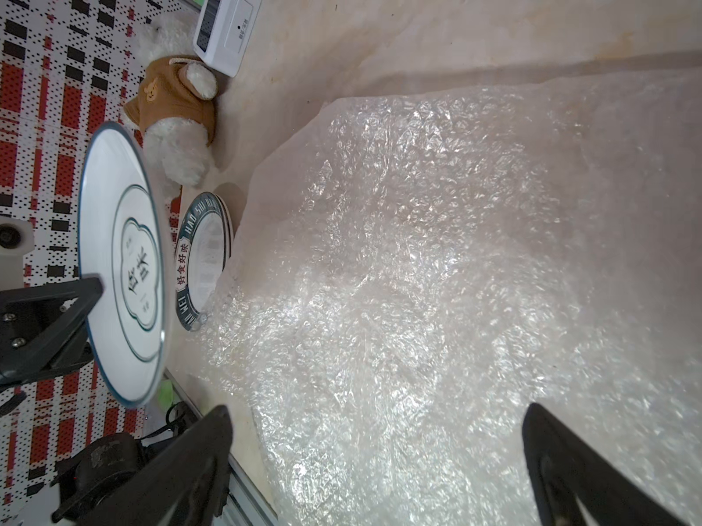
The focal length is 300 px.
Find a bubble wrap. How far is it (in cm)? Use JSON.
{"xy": [501, 247], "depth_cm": 18.9}
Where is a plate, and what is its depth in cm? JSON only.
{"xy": [123, 225], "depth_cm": 21.9}
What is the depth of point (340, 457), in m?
0.264
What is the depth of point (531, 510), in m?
0.171
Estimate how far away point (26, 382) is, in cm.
24.5
